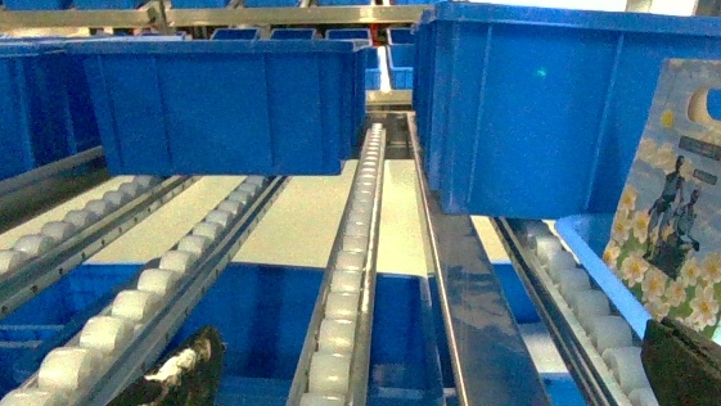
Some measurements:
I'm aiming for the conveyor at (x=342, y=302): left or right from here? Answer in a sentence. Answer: To reach the conveyor at (x=342, y=302), the hand has to go left.
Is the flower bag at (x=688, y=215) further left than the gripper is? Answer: no
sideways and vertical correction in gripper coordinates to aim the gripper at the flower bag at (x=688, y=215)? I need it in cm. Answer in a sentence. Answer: In the tool frame, pointing the fingers straight at the flower bag at (x=688, y=215) calls for a shift of 16.0 cm right and 7.4 cm down.
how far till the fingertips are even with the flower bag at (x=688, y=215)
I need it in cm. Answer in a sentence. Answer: Measured along the approach axis, the fingertips are short of the flower bag at (x=688, y=215) by 18.2 cm.
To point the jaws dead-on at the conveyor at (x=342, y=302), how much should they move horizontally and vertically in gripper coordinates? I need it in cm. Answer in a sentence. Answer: In the end effector's frame, pointing the fingers straight at the conveyor at (x=342, y=302) calls for a shift of 4.4 cm left and 16.3 cm down.
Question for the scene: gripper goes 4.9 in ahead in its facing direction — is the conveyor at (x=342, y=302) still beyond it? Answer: yes
